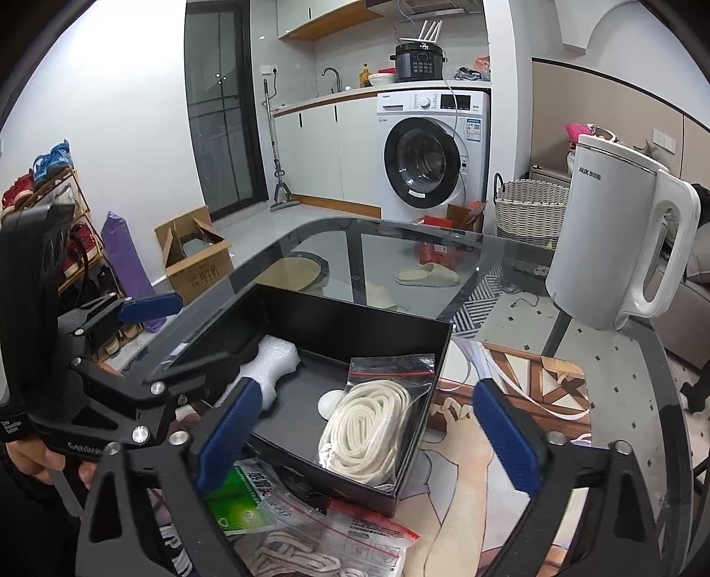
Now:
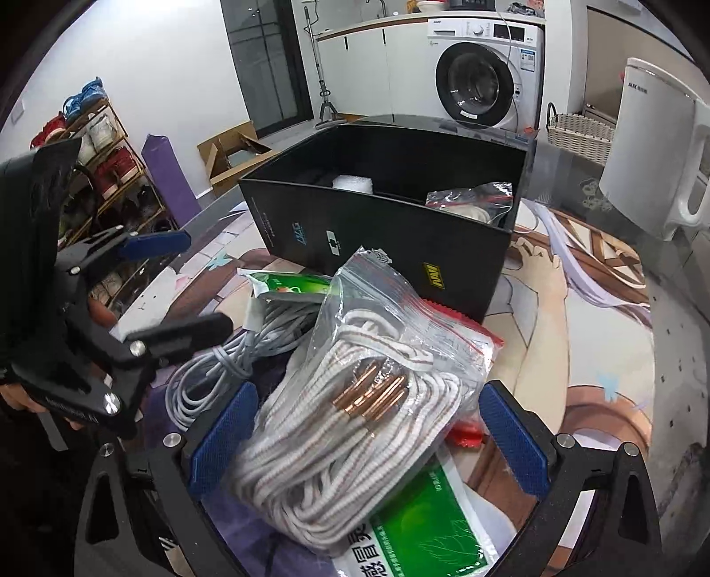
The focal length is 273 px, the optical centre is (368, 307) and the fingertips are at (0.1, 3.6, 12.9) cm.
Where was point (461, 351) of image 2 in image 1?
[374, 557]
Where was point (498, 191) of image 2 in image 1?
[420, 365]
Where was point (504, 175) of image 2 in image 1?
[428, 345]
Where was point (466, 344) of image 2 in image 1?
[379, 551]
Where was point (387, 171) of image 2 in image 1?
[313, 331]
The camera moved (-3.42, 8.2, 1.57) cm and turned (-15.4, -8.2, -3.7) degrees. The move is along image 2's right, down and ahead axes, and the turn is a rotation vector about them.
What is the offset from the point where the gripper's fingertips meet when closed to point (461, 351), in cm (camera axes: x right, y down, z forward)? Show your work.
Match in image 1: (374, 557)
Lens distortion: too large to triangulate
Depth by eye: about 11.5 cm
Right of the camera: about 4.2 cm
Down from the camera: about 2.0 cm
From the fingertips = (right, down, depth) - fingertips = (4.2, 2.0, 11.5) - (0.1, 3.6, 12.9) = (4.1, -1.6, -1.4) cm
If I closed now, would that point be between the fingertips? no
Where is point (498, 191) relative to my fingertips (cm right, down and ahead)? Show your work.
Match in image 1: (420, 365)
Lens distortion: too large to triangulate
Depth by eye: about 17.7 cm
Right of the camera: about 9.9 cm
Down from the camera: about -8.8 cm
From the fingertips = (right, down, depth) - fingertips = (9.9, -8.8, 17.7) - (0.1, 3.6, 12.9) = (9.8, -12.4, 4.8) cm
If I closed now, would that point be between the fingertips? no
